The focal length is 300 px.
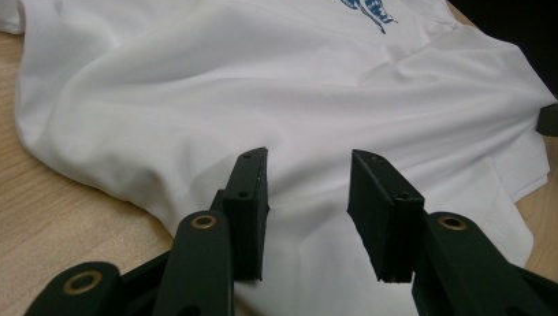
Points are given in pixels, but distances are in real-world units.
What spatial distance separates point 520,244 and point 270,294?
0.147 meters

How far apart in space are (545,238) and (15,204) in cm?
25.1

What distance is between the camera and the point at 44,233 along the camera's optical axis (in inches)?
3.14

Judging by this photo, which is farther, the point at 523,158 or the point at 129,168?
the point at 523,158

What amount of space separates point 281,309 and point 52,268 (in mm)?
60

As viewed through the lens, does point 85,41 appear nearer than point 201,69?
Yes

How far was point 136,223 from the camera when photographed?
90 millimetres

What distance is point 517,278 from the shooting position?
0.162 ft

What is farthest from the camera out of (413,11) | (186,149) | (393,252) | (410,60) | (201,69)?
(413,11)

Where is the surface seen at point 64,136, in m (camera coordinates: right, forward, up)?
(-0.059, 0.083, 0.006)

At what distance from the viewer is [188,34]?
0.124 meters

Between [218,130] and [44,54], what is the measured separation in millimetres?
60

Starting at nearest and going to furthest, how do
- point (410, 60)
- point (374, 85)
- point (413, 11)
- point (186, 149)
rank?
point (186, 149) < point (374, 85) < point (410, 60) < point (413, 11)

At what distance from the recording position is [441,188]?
157 mm

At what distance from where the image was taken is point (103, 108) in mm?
91

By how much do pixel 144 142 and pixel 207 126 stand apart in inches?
0.85

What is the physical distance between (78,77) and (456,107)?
194 mm

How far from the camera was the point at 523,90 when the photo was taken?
198 mm

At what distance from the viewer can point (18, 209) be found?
8.0cm

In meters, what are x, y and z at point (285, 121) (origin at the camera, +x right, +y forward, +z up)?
(0.003, 0.128, 0.016)

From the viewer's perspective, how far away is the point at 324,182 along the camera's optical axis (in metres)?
0.115

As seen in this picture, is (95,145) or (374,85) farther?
(374,85)

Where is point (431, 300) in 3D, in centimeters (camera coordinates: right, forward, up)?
(3.3, 6.3, -3.0)
